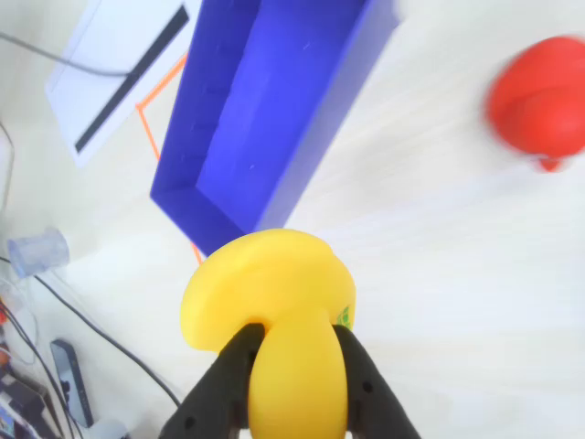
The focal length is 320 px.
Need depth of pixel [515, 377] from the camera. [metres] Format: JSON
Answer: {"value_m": 0.188}
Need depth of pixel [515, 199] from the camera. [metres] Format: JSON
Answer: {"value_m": 0.183}
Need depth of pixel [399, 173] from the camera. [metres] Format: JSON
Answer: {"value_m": 0.216}
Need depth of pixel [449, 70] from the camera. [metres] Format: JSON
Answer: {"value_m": 0.191}
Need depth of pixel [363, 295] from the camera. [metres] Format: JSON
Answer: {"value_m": 0.237}
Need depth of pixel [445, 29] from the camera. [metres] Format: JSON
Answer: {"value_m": 0.189}
